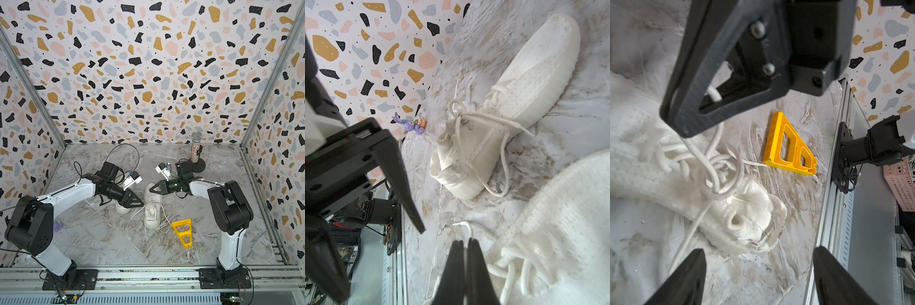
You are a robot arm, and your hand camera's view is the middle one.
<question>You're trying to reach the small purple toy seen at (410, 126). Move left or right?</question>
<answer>left</answer>
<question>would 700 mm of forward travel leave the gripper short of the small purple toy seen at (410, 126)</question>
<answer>no</answer>
